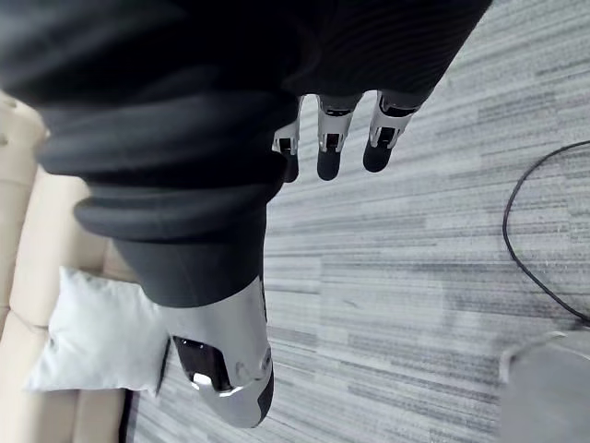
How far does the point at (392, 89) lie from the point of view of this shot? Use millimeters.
82 mm
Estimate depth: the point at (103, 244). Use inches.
45.7 in
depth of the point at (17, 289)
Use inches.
39.5 in
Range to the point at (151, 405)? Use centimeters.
94.5 cm
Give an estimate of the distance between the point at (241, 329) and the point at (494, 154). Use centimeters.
64.0 cm
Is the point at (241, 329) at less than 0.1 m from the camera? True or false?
true
